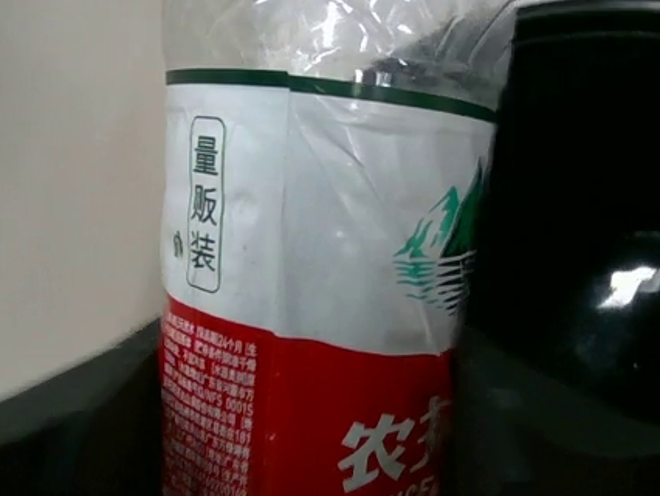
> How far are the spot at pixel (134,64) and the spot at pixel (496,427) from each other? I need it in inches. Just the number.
19.5
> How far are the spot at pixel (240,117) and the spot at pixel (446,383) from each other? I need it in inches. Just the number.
2.2
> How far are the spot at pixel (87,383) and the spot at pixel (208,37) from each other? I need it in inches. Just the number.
2.2
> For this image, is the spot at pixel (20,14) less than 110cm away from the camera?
Yep.
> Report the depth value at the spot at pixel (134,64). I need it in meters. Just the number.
0.509
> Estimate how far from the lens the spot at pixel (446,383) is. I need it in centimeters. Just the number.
10.4
